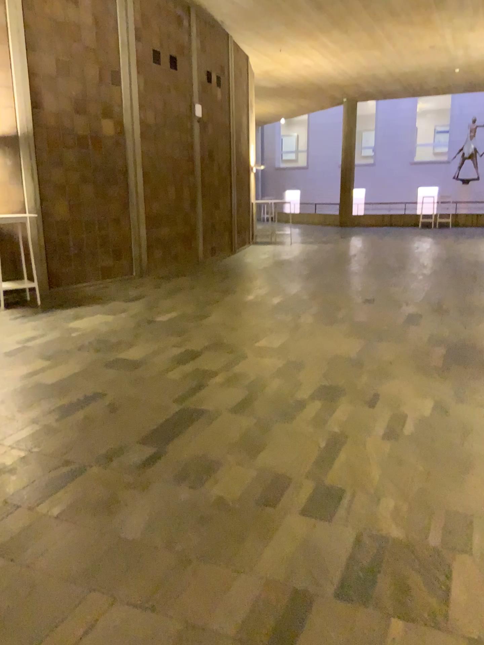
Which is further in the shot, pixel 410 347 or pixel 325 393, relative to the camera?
pixel 410 347

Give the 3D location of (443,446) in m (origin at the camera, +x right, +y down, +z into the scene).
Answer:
(1.17, 0.75, 3.08)

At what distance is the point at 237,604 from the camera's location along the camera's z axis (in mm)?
1918

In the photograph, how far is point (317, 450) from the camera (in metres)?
3.05

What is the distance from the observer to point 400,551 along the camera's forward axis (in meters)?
2.18

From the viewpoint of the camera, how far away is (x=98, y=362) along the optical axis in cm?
464

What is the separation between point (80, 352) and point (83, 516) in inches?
104

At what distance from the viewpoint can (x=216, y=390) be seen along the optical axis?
157 inches

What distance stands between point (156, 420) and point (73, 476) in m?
0.76

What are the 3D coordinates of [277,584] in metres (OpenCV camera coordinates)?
(0.14, 1.01, 2.01)

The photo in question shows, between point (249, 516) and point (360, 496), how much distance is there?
559mm

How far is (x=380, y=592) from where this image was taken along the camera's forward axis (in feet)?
6.44

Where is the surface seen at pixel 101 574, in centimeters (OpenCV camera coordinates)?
(-54, 100, 208)

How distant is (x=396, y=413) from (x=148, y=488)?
1726 mm

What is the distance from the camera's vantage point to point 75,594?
6.49 feet

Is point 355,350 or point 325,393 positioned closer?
point 325,393

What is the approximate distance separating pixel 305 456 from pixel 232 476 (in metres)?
0.45

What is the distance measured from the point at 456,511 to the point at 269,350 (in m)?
2.63

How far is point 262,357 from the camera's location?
4715mm

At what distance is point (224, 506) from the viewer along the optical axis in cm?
253
